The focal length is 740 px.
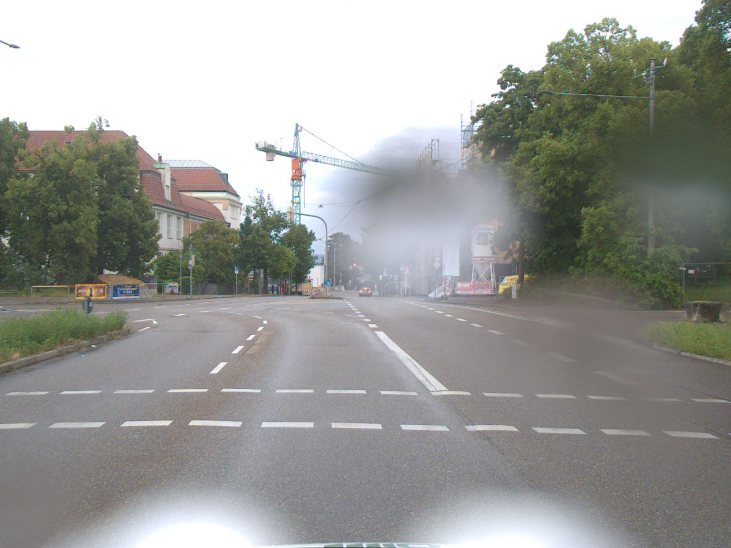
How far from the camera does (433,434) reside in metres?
7.12

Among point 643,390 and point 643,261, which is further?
point 643,261

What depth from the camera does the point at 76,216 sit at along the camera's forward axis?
50417 millimetres

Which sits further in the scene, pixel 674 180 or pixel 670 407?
pixel 674 180

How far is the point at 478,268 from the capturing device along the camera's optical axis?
236 ft

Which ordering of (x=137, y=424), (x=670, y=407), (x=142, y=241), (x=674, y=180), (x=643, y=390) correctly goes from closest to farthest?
(x=137, y=424) < (x=670, y=407) < (x=643, y=390) < (x=674, y=180) < (x=142, y=241)

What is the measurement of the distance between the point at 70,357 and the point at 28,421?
23.0 feet

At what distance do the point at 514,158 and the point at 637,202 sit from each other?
7.46 metres

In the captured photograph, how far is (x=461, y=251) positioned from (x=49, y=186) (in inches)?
1664

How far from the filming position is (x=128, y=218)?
2248 inches

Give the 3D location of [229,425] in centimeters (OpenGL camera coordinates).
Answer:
(-134, -143, -725)

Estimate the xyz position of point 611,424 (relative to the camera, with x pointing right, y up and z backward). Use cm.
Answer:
(260, -152, -790)

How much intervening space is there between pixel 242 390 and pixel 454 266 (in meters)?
63.8

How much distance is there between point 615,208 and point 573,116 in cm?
640

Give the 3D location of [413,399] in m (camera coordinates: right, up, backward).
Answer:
(0.61, -1.51, -9.32)

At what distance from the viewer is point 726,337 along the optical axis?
51.9 feet

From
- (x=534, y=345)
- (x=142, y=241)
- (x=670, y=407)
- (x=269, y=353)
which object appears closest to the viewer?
(x=670, y=407)

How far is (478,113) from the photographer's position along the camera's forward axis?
154 feet

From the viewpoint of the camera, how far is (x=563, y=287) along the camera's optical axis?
42241mm

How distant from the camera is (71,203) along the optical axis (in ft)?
162

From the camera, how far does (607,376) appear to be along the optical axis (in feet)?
39.7

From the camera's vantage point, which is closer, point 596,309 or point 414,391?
point 414,391

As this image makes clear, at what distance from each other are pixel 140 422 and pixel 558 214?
114 feet
